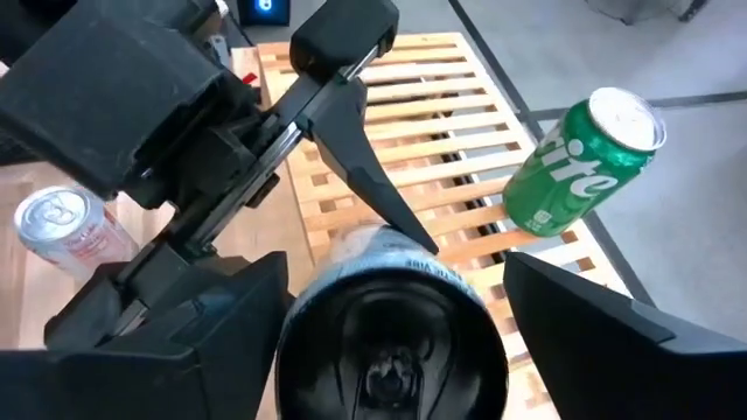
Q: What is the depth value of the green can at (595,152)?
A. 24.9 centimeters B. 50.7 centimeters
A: A
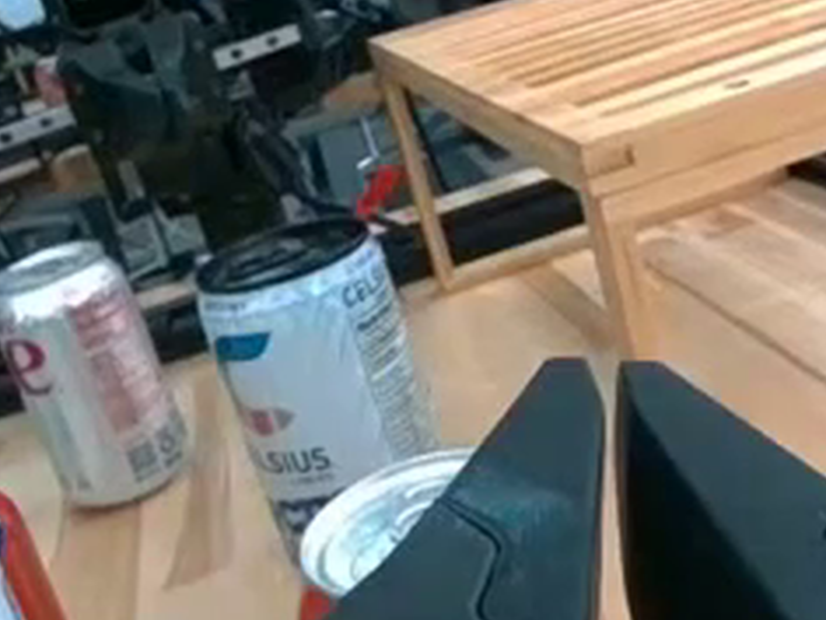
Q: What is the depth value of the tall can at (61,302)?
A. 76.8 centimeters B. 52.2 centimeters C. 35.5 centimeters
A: B
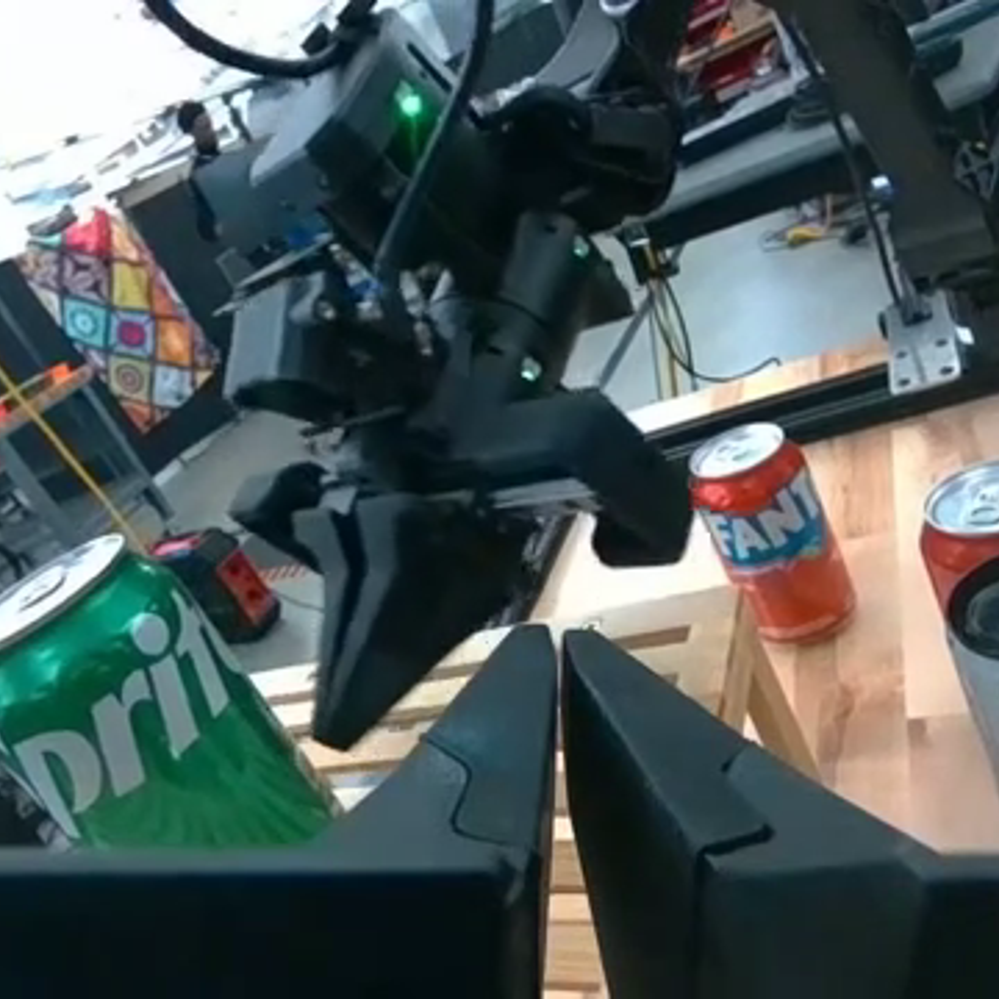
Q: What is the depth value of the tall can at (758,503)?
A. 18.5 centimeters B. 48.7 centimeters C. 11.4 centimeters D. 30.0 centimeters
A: B
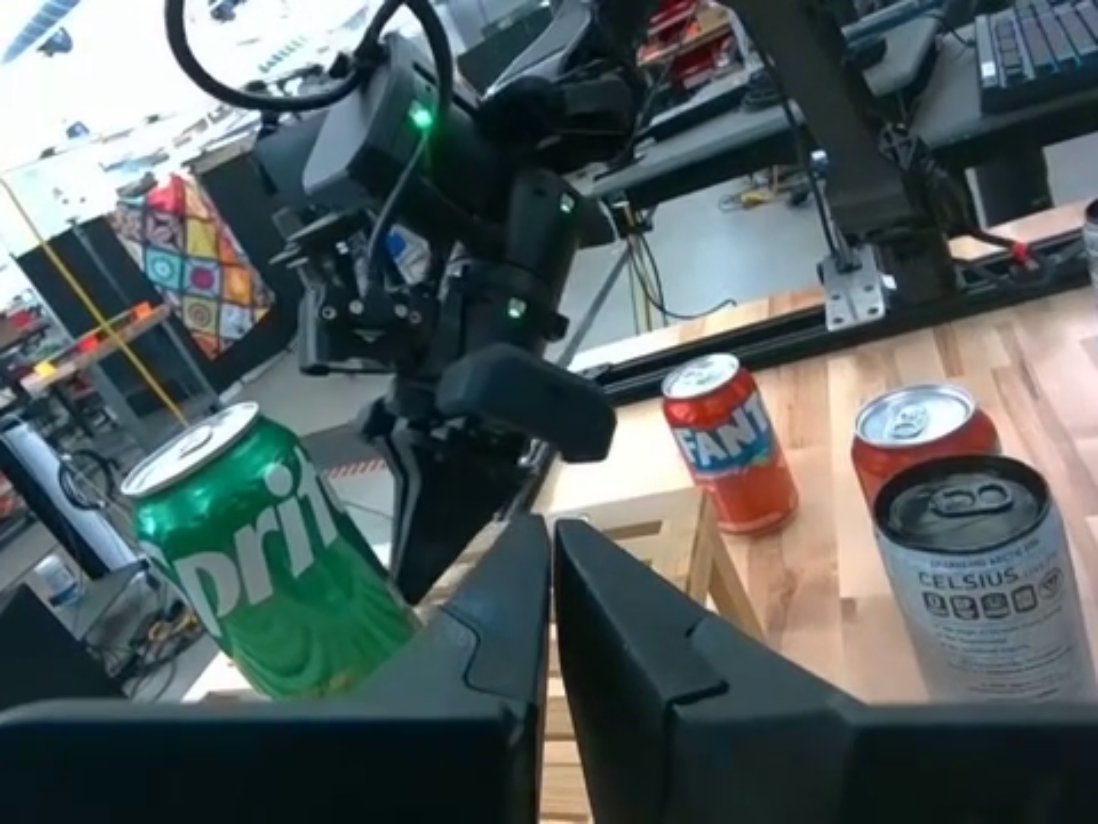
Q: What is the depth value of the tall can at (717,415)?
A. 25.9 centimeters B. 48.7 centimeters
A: B
